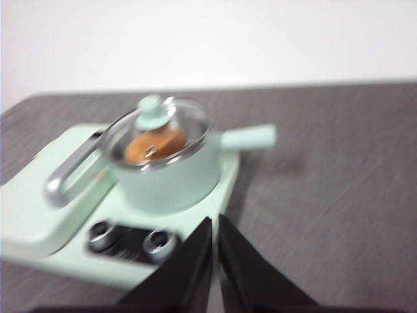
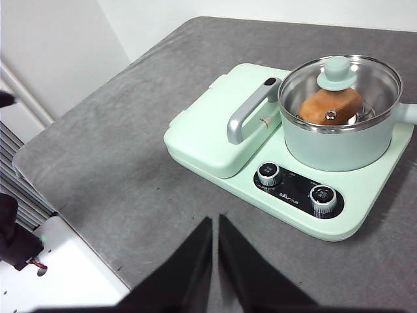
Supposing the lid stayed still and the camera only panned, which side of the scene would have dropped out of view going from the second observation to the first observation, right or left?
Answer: Left
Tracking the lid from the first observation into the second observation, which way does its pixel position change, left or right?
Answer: Right
